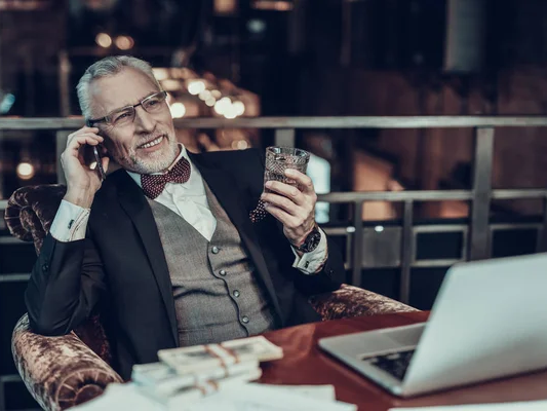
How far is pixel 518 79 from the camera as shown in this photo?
508 cm

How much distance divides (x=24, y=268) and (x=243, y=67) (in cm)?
933

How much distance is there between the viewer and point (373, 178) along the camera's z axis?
9647mm

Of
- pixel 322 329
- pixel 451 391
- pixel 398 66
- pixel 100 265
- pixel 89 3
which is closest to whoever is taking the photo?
pixel 451 391

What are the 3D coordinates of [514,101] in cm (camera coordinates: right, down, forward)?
(173, -75, 521)

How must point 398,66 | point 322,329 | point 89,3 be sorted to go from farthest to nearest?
point 89,3 > point 398,66 > point 322,329

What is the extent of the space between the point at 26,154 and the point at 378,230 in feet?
19.4

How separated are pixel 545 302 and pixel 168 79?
603cm

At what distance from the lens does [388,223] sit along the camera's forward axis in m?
2.75

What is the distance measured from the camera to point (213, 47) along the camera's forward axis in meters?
11.3

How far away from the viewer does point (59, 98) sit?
8581 mm

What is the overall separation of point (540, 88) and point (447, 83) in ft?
5.48

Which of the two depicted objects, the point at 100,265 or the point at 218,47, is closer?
the point at 100,265

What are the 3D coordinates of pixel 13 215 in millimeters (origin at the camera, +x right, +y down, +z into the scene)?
(-683, 26, 1908)

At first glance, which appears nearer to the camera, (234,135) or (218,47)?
(234,135)

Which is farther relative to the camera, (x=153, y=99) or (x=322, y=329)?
(x=153, y=99)

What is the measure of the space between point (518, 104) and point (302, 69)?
7378 mm

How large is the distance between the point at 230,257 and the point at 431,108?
17.7 ft

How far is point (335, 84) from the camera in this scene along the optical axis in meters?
10.8

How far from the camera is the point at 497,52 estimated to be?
5.21 metres

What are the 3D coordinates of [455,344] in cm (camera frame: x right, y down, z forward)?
(26, 20, 103)

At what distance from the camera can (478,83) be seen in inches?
225

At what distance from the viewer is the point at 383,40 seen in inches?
319
